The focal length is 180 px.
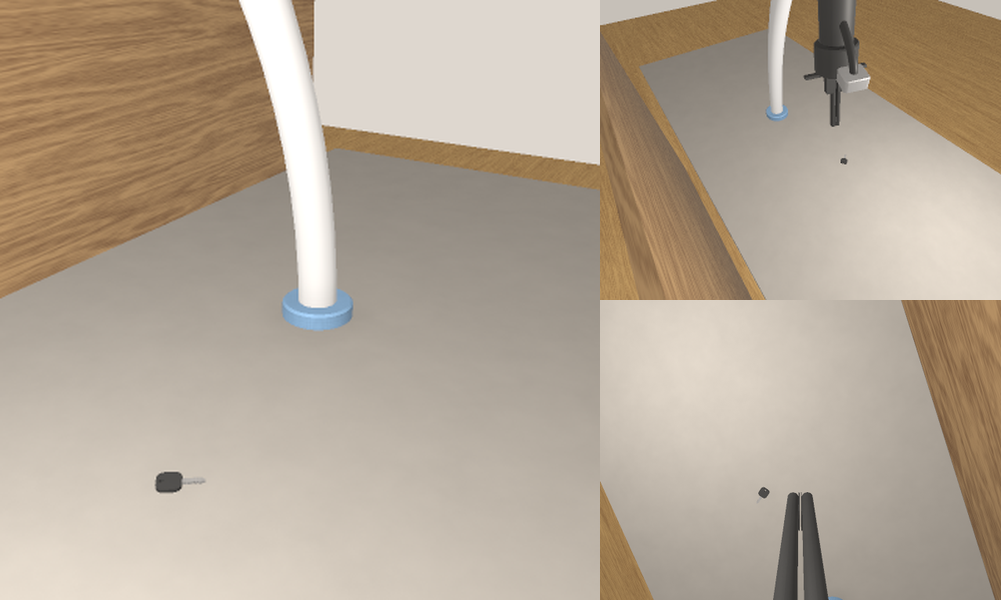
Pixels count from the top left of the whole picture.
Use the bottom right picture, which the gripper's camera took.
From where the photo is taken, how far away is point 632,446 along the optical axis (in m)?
0.444

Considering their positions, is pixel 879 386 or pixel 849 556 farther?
pixel 849 556

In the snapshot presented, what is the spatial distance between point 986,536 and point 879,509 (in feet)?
1.082

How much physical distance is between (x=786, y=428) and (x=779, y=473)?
0.110 m

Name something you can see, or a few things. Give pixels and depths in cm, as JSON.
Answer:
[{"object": "key", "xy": [763, 494], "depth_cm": 43.3}]

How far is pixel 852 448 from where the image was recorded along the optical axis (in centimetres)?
41.6

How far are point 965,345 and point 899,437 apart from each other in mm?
213

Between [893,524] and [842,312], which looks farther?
[893,524]

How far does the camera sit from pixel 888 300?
385 millimetres

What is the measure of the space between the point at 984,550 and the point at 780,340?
2.557 ft

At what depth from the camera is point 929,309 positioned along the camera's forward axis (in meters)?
0.408

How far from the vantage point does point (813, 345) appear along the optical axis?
1.314ft

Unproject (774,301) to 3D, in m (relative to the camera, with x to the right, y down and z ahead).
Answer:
(-0.056, -0.329, 0.397)

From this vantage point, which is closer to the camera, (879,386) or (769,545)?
(879,386)

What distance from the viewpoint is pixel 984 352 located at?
1.076ft

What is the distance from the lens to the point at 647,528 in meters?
0.461

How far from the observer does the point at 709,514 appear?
44.9 centimetres

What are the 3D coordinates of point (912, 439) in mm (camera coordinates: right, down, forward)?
(254, -24, 407)
